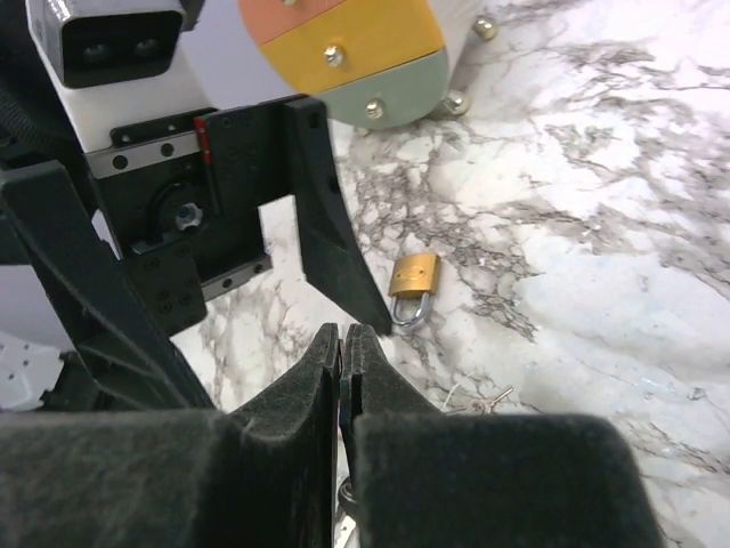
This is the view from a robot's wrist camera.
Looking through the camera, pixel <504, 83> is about 49.9 cm away.
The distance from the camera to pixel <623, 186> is 35.0 cm.
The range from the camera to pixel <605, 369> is 29.3 cm.
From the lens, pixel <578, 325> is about 31.7 cm away.
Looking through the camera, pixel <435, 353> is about 37.9 cm away.
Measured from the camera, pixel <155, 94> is 19.0 cm away.
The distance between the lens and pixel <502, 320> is 35.6 cm.
